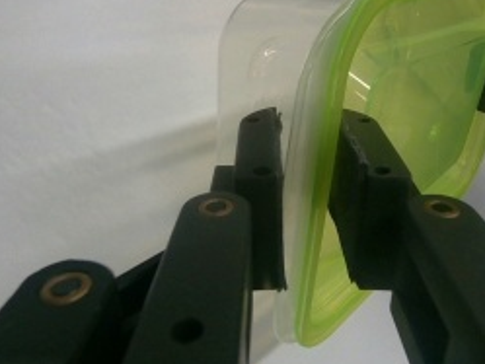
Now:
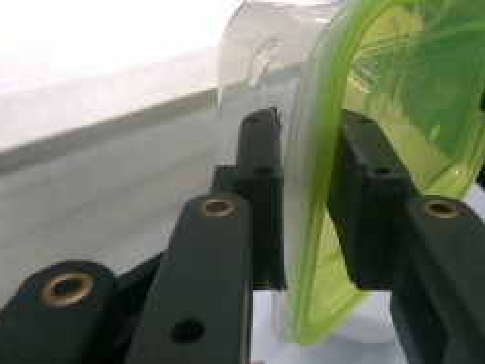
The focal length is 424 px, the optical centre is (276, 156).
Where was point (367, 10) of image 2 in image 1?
moved
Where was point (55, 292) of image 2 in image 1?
on the gripper
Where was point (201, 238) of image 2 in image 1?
on the gripper
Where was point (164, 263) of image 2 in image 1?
on the gripper
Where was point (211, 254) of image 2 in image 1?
on the gripper
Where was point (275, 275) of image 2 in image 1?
on the gripper
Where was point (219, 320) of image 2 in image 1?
on the gripper
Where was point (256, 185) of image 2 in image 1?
on the gripper
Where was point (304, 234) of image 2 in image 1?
moved
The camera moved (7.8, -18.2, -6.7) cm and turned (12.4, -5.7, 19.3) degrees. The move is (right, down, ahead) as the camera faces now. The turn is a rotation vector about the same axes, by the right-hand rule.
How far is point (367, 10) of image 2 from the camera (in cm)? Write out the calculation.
In image 1: it moved, so can't triangulate
Depth ≈ 9.5 cm
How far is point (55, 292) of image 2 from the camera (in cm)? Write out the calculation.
In image 1: it moves with the camera, so can't triangulate
Depth ≈ 5.9 cm
